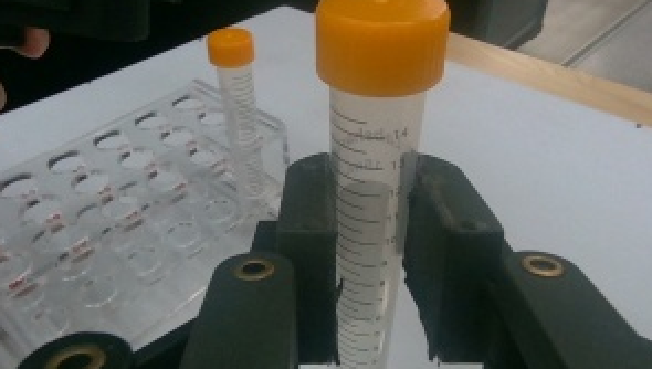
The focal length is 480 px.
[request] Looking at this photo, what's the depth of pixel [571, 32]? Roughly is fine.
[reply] Depth: 217 centimetres.
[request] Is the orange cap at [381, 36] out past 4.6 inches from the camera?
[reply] no
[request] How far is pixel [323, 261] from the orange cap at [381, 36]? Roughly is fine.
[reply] That's roughly 3 centimetres.
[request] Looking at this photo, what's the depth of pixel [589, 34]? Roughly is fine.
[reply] Approximately 216 centimetres.
